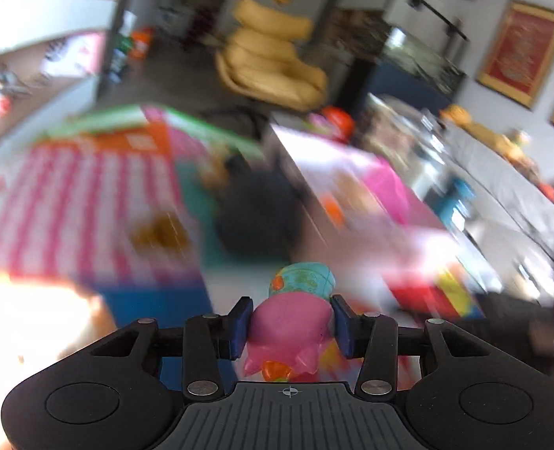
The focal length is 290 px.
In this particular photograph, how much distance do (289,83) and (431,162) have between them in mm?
1419

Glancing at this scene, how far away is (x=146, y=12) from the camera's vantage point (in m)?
3.033

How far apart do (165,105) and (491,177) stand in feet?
8.131

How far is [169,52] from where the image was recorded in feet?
11.929

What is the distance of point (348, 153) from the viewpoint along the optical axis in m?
0.426

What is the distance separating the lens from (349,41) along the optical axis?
3.543 m

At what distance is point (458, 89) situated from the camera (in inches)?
86.02

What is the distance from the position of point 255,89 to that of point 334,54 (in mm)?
2656

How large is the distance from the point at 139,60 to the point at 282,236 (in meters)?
3.805

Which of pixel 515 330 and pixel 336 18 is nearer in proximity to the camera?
pixel 515 330

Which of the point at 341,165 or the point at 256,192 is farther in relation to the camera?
the point at 341,165

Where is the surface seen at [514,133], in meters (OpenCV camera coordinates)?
(1.891, -0.758, 1.712)

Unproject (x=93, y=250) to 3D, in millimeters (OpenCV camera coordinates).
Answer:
(-150, 20, 207)

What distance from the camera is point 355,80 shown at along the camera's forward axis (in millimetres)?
2177

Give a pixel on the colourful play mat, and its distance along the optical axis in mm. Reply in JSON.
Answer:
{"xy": [91, 207], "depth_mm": 241}

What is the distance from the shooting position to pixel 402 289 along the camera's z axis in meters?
0.316

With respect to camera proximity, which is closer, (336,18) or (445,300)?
(445,300)

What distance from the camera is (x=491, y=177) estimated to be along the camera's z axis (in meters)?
1.720
